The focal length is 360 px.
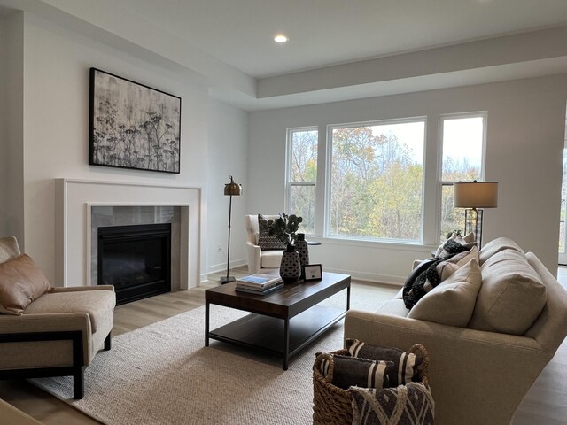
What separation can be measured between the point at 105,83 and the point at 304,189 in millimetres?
3254

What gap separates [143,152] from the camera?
3938mm

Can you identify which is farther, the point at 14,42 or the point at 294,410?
the point at 14,42

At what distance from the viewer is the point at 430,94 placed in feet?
15.8

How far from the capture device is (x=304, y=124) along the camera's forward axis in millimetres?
5738

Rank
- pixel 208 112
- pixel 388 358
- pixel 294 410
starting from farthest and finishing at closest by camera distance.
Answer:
pixel 208 112 → pixel 294 410 → pixel 388 358

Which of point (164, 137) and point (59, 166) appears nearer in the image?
point (59, 166)

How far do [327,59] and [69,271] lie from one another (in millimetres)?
3750

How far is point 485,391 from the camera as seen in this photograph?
1.54 metres

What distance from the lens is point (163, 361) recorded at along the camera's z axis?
257cm

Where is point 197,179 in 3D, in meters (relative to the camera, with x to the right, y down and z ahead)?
(-1.14, -0.44, 4.73)

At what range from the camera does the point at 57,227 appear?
3197 millimetres

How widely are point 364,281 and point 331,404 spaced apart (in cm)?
394

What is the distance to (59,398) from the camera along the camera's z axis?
6.83 ft

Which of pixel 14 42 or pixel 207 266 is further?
pixel 207 266

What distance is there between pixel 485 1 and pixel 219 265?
460 cm

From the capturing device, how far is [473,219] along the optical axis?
4031 millimetres

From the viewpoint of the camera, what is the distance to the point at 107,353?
265 centimetres

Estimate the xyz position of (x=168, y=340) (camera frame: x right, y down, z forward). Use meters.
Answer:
(-0.94, 1.05, 2.93)

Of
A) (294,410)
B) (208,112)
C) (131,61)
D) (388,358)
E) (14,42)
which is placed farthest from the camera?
(208,112)

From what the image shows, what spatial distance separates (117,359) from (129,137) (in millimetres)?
2241

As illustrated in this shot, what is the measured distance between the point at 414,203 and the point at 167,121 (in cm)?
344

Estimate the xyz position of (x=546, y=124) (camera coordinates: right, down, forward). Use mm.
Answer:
(3057, -1026, 4172)
